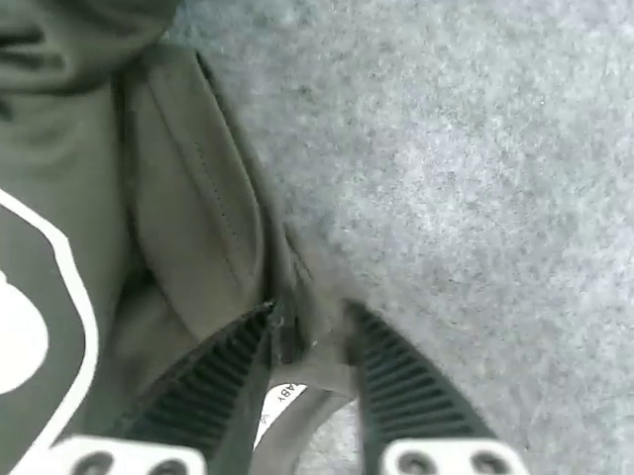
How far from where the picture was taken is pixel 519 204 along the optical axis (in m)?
0.195

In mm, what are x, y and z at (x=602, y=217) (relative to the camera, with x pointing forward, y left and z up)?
(199, -127, 7)

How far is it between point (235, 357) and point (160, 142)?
85 mm

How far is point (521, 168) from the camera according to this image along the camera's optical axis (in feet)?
0.640

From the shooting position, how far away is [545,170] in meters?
0.196

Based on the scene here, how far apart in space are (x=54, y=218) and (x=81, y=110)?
3.7 cm

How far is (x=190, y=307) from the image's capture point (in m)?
0.159

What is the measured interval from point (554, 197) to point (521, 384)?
3.27 inches

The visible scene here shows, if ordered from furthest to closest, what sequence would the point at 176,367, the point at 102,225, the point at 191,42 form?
the point at 191,42, the point at 102,225, the point at 176,367

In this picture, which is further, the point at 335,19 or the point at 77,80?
the point at 335,19

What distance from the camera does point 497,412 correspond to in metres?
0.198

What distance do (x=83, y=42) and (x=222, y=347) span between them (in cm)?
10.9

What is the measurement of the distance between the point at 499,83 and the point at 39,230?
18.2cm

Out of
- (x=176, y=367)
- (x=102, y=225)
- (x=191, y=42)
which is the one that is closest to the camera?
(x=176, y=367)

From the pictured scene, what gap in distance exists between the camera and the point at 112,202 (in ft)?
0.482

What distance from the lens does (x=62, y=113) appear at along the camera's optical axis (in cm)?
14.2

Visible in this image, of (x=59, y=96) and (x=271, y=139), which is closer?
(x=59, y=96)

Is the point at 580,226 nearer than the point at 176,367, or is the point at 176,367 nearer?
the point at 176,367

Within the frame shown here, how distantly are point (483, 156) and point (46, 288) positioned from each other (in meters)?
0.171

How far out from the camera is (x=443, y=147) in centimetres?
19.2

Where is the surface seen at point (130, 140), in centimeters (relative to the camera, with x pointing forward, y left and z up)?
(15.4, 6.3, 3.2)

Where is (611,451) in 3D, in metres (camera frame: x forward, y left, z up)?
(0.206, -0.138, -0.101)

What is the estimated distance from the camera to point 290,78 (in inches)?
7.25
